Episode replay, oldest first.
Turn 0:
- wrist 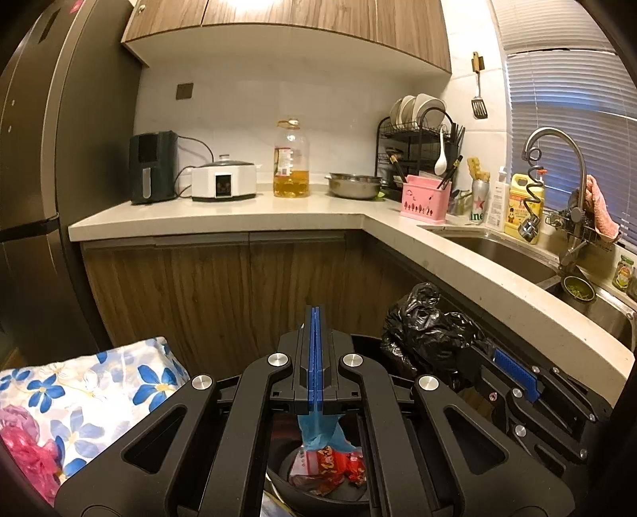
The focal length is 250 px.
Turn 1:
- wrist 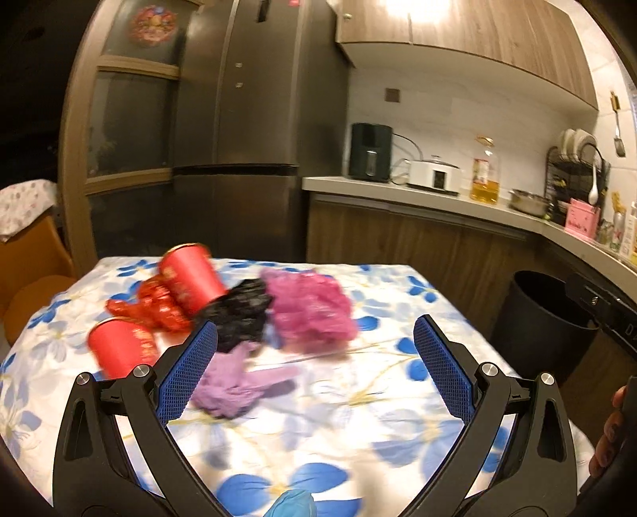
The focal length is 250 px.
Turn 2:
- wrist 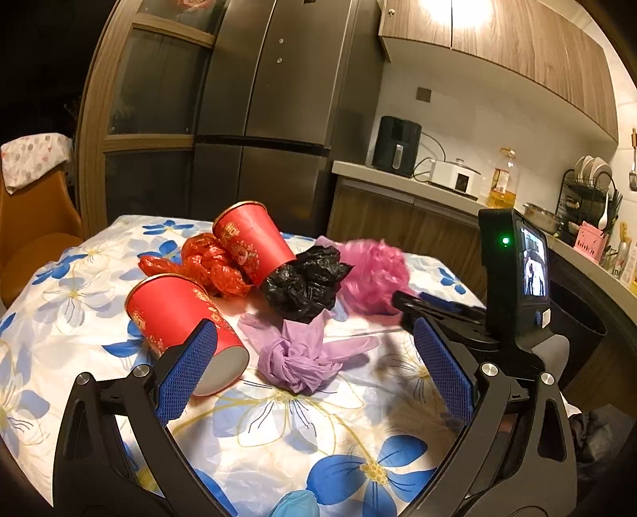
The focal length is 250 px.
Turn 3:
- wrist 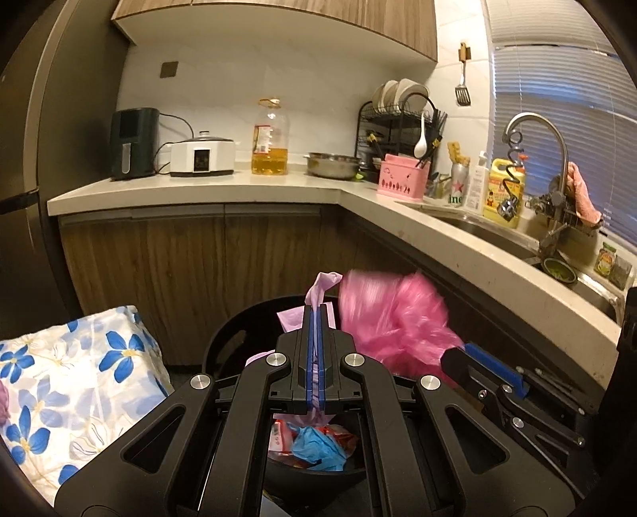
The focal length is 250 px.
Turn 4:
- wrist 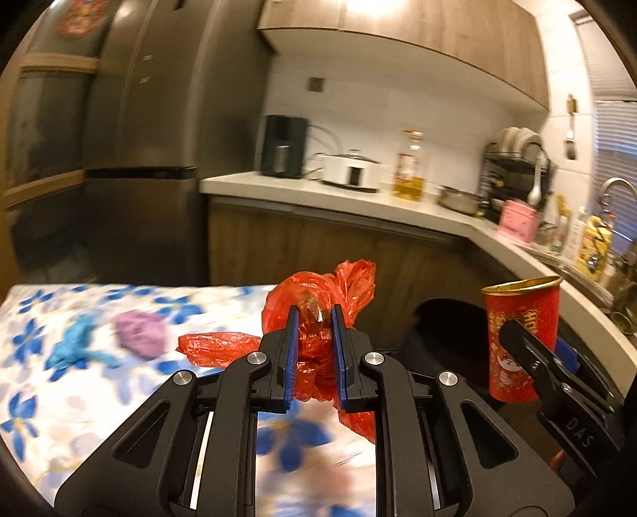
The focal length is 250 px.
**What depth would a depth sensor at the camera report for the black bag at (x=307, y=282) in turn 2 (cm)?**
22.9 cm.

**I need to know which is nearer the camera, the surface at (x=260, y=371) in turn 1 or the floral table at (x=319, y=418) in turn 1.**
The floral table at (x=319, y=418) in turn 1.

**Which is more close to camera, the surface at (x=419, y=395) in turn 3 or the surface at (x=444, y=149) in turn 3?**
The surface at (x=419, y=395) in turn 3.

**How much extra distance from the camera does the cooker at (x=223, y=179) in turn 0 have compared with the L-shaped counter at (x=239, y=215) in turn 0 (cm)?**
17.1 cm.

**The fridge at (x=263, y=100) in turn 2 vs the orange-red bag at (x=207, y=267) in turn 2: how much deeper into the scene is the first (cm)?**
57.3 cm.

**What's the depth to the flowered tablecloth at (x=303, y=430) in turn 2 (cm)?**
13.2 cm.

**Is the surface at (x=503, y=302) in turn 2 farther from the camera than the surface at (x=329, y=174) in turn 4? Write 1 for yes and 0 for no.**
0

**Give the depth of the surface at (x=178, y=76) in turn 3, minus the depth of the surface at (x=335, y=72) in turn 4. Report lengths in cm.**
-26.2 cm.

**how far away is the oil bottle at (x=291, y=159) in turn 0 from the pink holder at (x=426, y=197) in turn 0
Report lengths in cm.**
54.8 cm.

